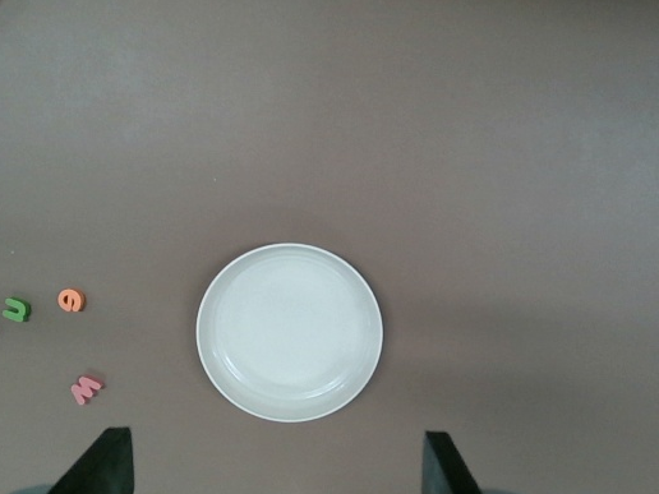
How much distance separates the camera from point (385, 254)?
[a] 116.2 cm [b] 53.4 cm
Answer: [b] 53.4 cm
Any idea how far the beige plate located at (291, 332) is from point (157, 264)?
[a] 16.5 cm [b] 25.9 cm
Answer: [a] 16.5 cm
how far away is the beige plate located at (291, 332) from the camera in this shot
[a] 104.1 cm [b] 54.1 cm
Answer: [b] 54.1 cm
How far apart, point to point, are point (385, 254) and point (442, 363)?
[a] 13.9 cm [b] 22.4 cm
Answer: [a] 13.9 cm
